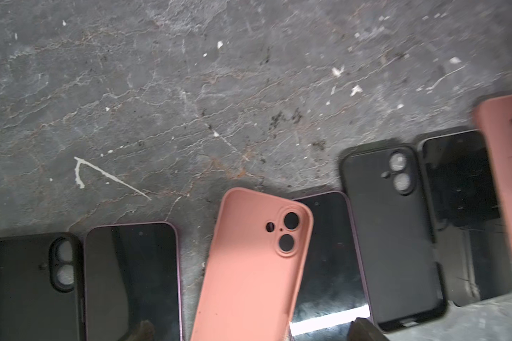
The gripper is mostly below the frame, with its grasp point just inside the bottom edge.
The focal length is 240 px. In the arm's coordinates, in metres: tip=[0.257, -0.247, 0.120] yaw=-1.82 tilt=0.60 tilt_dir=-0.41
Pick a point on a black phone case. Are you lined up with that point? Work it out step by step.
Black phone case: at (32, 336)
Spot straight below the gripper: (239, 282)
Gap right in the image ≈ -0.158 m
Gap up in the image ≈ -0.034 m
Image right, in the arm's axes = (cos(yaw), sin(yaw)) = (cos(-1.82), sin(-1.82)) = (-0.247, -0.969)
Image up, in the arm's axes = (-sin(yaw), cos(yaw)) = (0.969, -0.247)
Move = gap right × image right + gap up × image up = -0.158 × (-0.247, -0.969) + (-0.034) × (0.969, -0.247) = (0.006, 0.161) m
Target = tip + move = (0.257, -0.247) + (0.006, 0.161) = (0.263, -0.086) m
Length of the move = √(0.006² + 0.161²) = 0.161 m
Lined up (within 0.02 m)? 0.161 ≥ 0.02, so no
